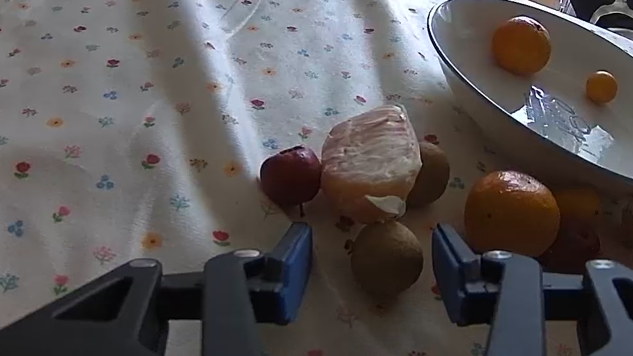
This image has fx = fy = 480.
Which sits closer to the frame's left border: the red fruit @ (289, 178) or the small brown round fruit @ (384, 252)? the red fruit
Project the centers of the red fruit @ (289, 178) and the small brown round fruit @ (384, 252) onto the image's horizontal axis. Which end of the resulting interval, left or right, comes from the small brown round fruit @ (384, 252)? right
